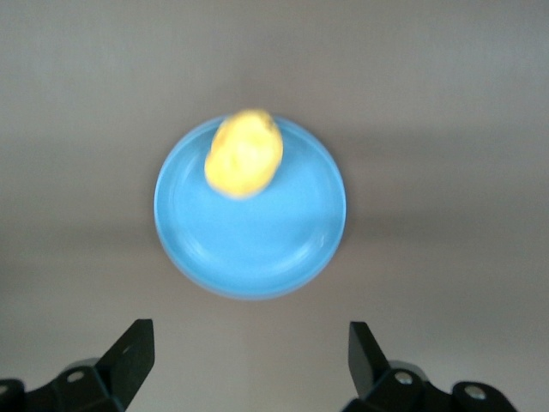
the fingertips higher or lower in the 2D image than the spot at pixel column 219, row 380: higher
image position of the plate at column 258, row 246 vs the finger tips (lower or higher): higher
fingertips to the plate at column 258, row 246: 8.2 in
